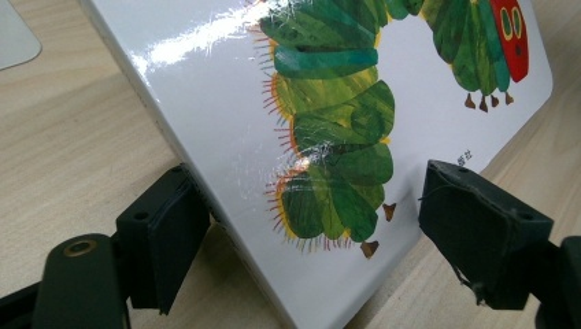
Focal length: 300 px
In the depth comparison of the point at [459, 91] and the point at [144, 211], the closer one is the point at [144, 211].
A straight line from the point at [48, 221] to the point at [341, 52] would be 0.11 m long.
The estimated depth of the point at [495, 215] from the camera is 0.06 m.
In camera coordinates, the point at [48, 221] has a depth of 0.10 m.
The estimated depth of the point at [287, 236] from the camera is 0.07 m.
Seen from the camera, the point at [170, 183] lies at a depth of 0.07 m.
